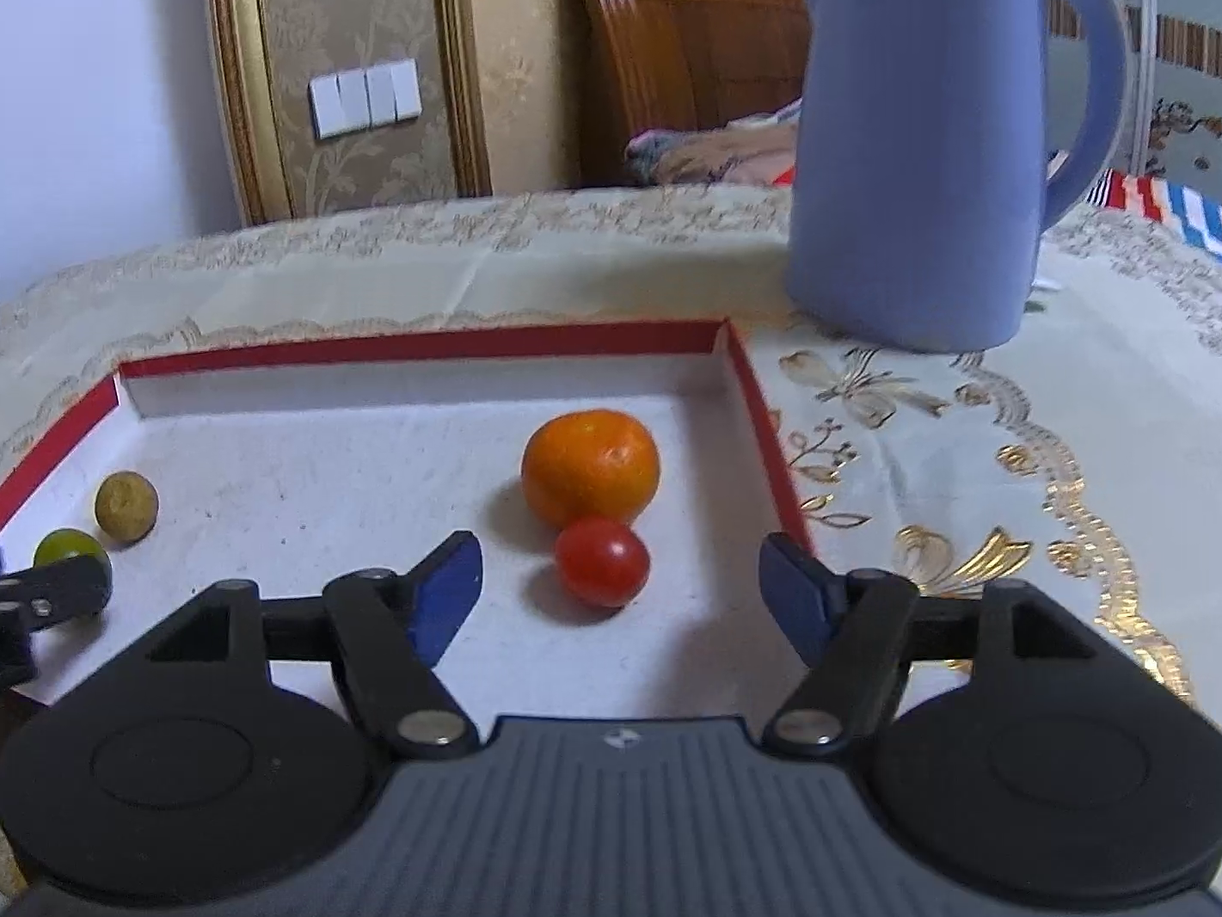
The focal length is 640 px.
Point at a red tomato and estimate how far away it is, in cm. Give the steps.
Pixel: (601, 561)
Edge pixels: (555, 564), (650, 564)
Size in the image = 650 - 555 = 95 px
Real size ≈ 2.7 cm
Depth = focal length × real size / size in the image = 640 × 2.7 / 95 = 18.2 cm
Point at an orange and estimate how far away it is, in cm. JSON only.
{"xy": [592, 469], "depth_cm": 19.1}
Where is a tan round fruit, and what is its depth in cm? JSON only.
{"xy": [125, 507], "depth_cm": 19.4}
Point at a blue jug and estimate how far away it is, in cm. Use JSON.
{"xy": [923, 126], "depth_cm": 26.0}
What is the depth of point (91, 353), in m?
0.37
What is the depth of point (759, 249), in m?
0.42
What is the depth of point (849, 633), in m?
0.08
